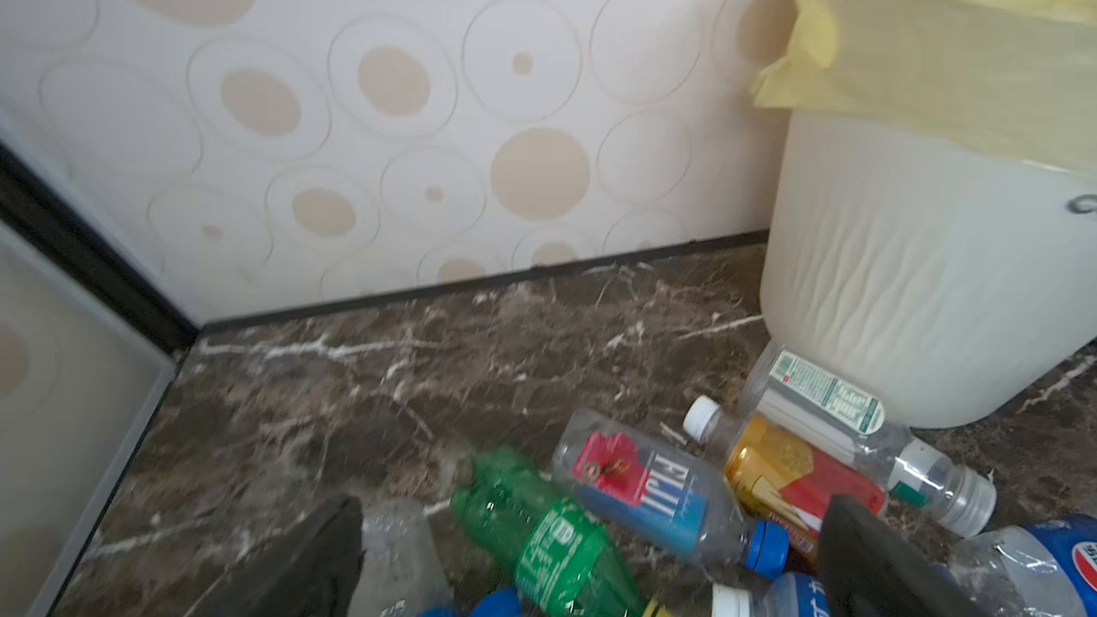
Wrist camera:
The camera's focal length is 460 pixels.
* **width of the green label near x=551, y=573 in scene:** 4 cm
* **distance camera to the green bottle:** 30 cm
